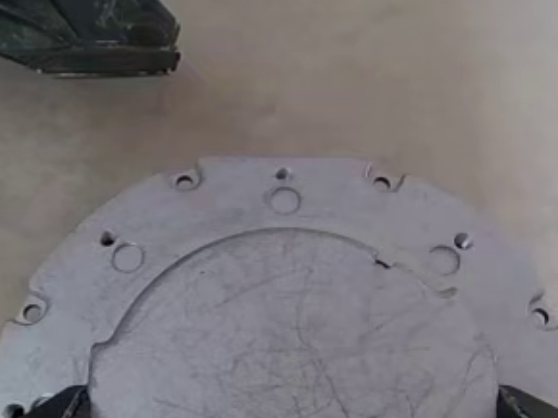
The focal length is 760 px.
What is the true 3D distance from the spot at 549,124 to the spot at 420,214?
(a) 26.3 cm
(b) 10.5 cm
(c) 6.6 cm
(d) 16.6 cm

c

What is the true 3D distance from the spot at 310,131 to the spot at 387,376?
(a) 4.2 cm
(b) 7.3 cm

b

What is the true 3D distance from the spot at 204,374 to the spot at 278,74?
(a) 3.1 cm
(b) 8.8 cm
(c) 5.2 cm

b

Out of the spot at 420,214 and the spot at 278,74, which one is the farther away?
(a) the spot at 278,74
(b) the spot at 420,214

a

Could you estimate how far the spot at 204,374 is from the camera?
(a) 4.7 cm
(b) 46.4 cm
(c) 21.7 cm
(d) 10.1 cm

d

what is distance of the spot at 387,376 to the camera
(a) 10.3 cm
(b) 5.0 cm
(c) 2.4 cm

a

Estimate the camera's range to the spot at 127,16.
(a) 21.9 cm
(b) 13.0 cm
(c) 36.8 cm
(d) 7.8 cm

b

